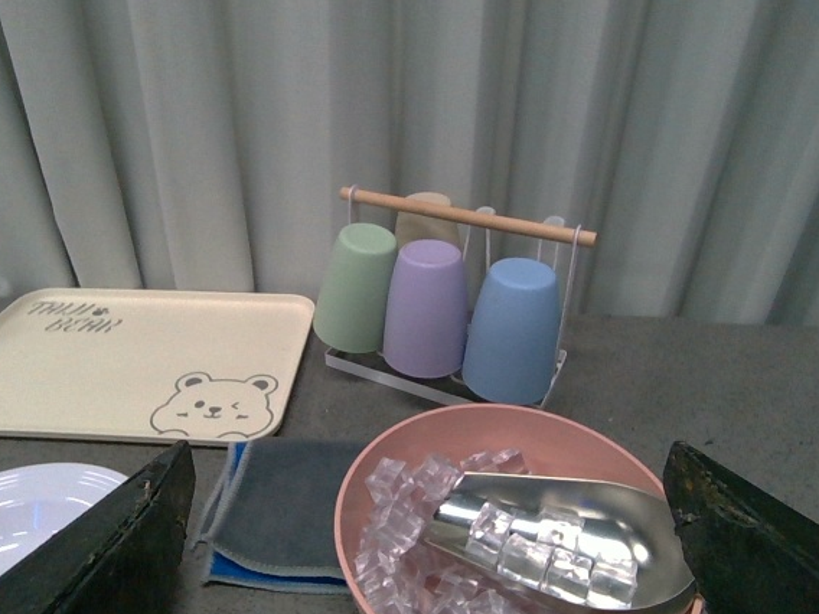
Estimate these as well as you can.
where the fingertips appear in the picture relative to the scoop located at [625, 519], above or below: above
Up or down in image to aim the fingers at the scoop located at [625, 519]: down
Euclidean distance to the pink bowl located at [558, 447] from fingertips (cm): 32.4
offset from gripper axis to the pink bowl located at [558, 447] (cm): 12.0 right, 19.9 down
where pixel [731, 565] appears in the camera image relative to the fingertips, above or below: below
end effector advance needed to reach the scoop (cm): 14.7
